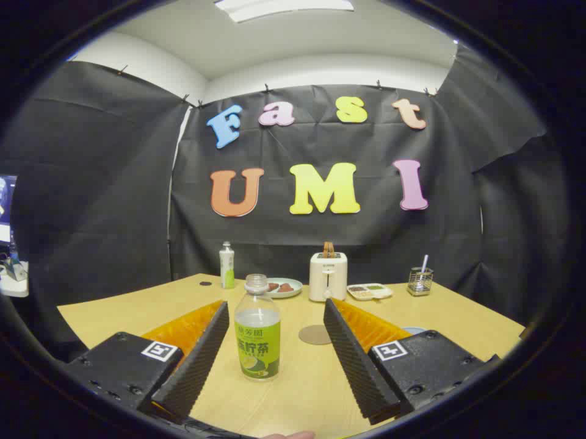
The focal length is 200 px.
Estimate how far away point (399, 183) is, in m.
0.831
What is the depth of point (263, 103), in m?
1.031
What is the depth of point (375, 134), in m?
0.870
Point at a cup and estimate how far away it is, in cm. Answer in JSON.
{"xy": [413, 329], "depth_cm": 29.3}
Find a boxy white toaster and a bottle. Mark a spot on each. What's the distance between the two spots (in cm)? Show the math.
Boxy white toaster: at (328, 277), depth ≈ 58.2 cm
Bottle: at (257, 332), depth ≈ 19.3 cm
Offset across the image ≈ 18.6 cm
Depth offset = 58.2 - 19.3 = 38.9 cm
Distance = √(offset across the image² + depth offset²) = √(18.6² + 38.9²) = 43.1 cm
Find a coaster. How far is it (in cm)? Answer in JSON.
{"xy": [315, 333], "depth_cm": 36.2}
